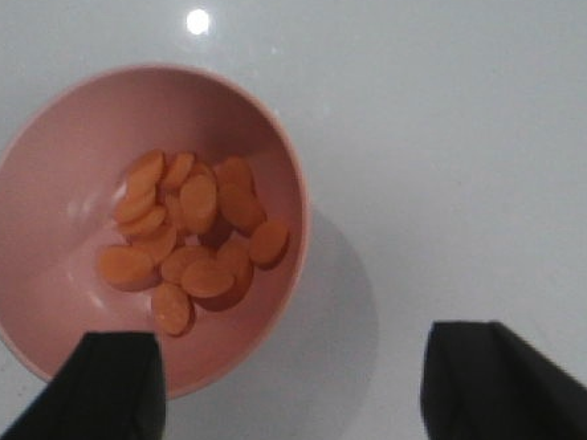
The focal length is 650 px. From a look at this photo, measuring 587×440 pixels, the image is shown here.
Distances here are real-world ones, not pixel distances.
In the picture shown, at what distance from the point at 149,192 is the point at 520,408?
0.234 metres

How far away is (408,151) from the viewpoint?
306 mm

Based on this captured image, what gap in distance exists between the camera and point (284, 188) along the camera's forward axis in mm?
278

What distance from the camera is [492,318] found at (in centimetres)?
28.8

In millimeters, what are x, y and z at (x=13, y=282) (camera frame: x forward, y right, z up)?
(272, -117, -26)

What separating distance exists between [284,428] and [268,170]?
0.114 m

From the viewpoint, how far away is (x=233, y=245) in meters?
0.295

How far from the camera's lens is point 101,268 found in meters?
0.300

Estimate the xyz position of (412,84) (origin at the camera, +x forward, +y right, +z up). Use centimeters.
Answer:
(31.2, 5.7, 6.5)

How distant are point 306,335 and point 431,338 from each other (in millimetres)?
187

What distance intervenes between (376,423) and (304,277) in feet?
0.230

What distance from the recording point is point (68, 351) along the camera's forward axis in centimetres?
26.6

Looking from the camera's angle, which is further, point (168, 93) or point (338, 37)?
point (338, 37)

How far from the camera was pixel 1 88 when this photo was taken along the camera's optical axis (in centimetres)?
34.0

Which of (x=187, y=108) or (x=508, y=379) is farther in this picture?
(x=187, y=108)

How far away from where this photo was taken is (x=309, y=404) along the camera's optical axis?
0.955ft

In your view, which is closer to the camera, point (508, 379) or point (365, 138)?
point (508, 379)
